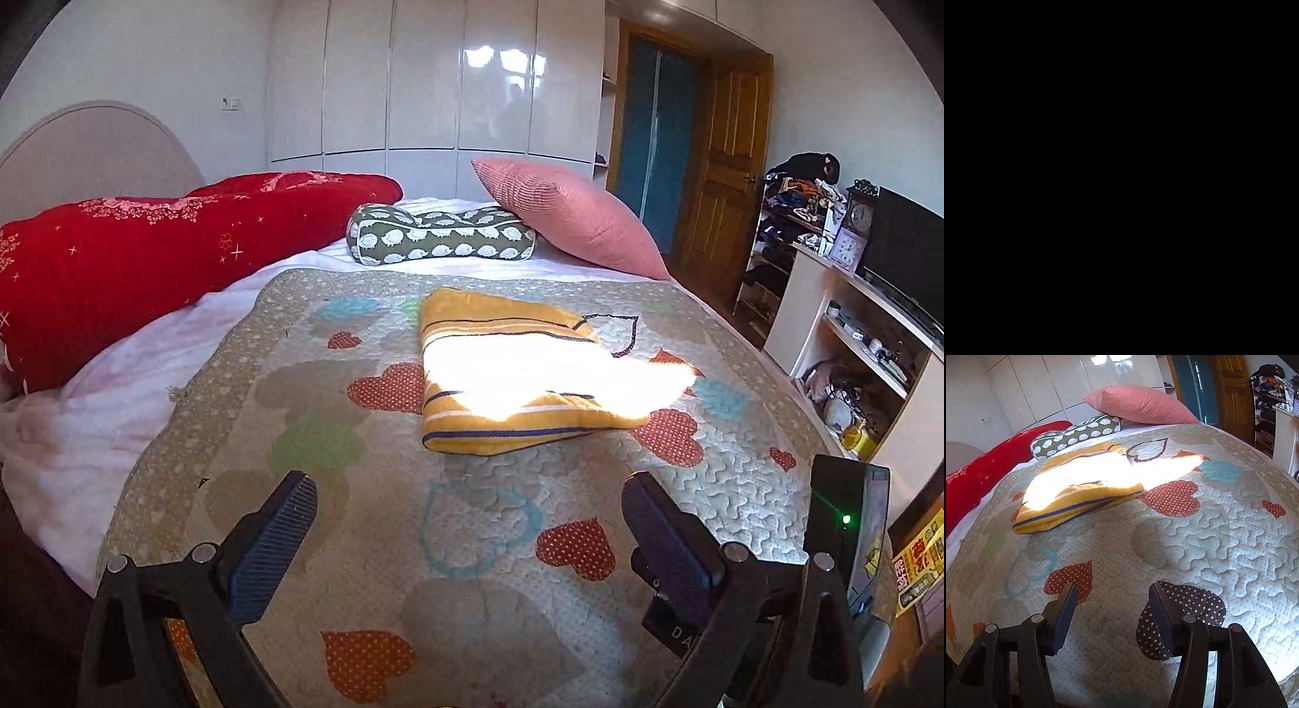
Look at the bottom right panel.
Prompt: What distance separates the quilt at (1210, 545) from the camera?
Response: around 163 millimeters

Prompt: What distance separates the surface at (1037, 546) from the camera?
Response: around 227 millimeters

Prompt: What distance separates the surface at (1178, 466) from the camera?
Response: around 294 millimeters

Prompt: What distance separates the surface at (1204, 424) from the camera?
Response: around 512 millimeters

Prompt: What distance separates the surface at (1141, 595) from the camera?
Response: around 141 millimeters

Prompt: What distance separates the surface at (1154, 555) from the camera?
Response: around 172 millimeters

